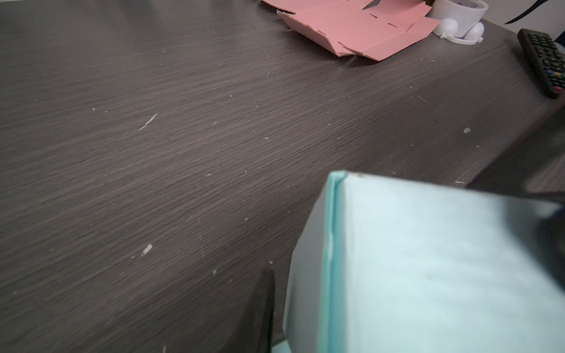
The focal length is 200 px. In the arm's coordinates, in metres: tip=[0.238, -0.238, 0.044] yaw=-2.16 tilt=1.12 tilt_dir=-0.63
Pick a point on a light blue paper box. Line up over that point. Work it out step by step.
Light blue paper box: at (430, 232)
Going straight down, the gripper lands at: (283, 293)
Offset right in the image ≈ 0.035 m
Offset up in the image ≈ 0.003 m
Image right, in the arm's axes = (cos(yaw), sin(yaw)) = (cos(-2.16), sin(-2.16)) = (-0.556, -0.831)
Image up, in the arm's axes = (-sin(yaw), cos(yaw)) = (0.831, -0.556)
Move = offset right × image right + offset up × image up = 0.035 × (-0.556, -0.831) + 0.003 × (0.831, -0.556) = (-0.017, -0.031) m
Goal = tip + move = (0.238, -0.238) + (-0.017, -0.031) = (0.221, -0.269) m
Distance to move = √((-0.017)² + (-0.031)²) = 0.035 m
Lined up to begin with (within 0.02 m)? 0.035 ≥ 0.02, so no
